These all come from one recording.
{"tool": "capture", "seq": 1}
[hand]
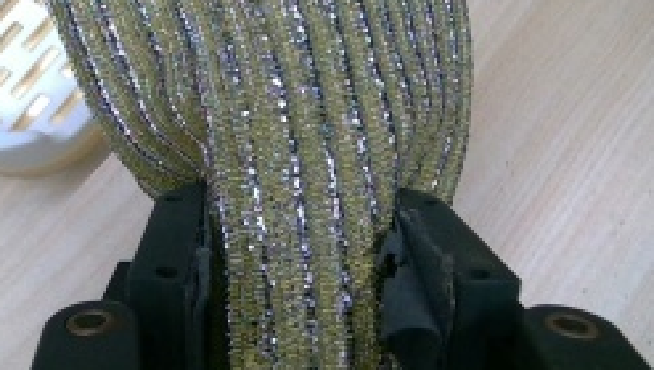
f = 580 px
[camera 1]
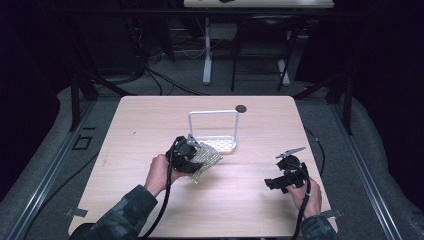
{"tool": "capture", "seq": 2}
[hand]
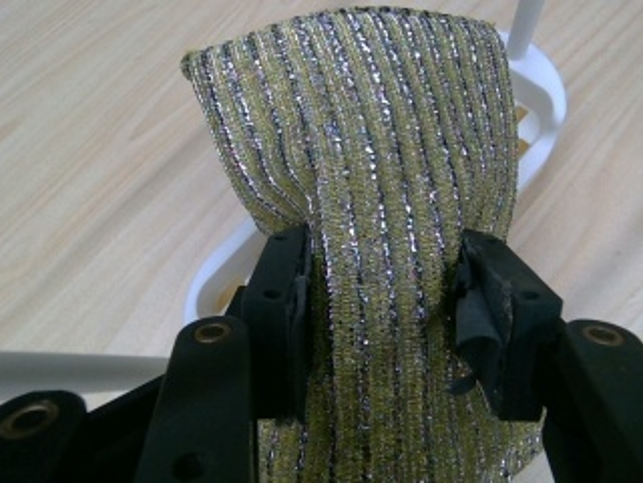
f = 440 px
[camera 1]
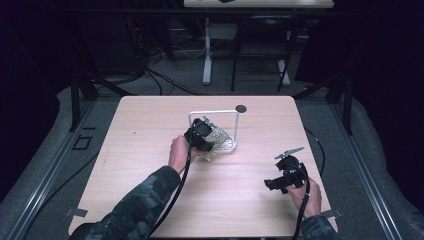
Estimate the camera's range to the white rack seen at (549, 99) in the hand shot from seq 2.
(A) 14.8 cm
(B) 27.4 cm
(A) 14.8 cm
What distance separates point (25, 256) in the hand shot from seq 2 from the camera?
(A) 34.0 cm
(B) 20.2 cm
(B) 20.2 cm
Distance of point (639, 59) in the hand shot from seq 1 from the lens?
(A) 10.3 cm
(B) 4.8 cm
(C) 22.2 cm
(C) 22.2 cm
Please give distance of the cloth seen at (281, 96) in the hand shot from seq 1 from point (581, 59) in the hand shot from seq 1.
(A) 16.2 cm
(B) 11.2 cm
(A) 16.2 cm
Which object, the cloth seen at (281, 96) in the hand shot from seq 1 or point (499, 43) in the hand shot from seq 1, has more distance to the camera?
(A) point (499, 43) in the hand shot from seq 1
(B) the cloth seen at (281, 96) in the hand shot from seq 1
(A) point (499, 43) in the hand shot from seq 1
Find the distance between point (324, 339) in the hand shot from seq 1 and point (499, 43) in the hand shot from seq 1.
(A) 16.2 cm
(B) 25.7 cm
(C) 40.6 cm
(A) 16.2 cm
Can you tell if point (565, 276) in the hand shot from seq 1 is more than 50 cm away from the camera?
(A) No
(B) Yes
(A) No
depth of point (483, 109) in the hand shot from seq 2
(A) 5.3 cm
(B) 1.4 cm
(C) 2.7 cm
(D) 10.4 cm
(D) 10.4 cm
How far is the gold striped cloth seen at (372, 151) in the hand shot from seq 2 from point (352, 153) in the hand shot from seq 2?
0.4 cm
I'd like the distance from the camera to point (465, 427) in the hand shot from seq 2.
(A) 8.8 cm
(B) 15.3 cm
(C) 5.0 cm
(A) 8.8 cm
